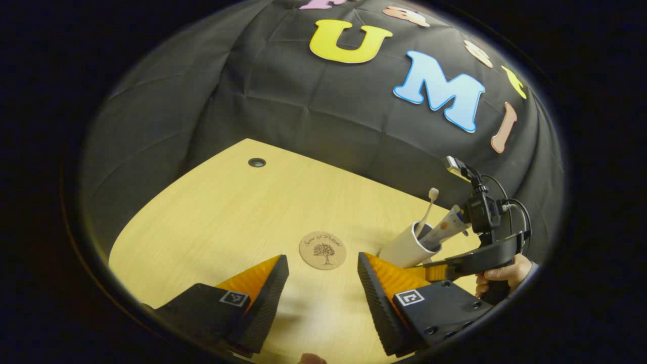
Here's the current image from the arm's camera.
Prompt: I'd like to know which is nearer the camera: point [332, 114] or point [192, 222].
(1) point [192, 222]
(2) point [332, 114]
Response: 1

Prompt: I'd like to know which is nearer the camera: point [352, 238] or point [296, 137].
(1) point [296, 137]
(2) point [352, 238]
Response: 2

Prompt: I'd like to know which is nearer the camera: point [266, 302] or point [397, 145].
(1) point [266, 302]
(2) point [397, 145]
Response: 1

Prompt: Please report the distance between the lens and point [350, 178].
(1) 624mm
(2) 429mm
Response: 1

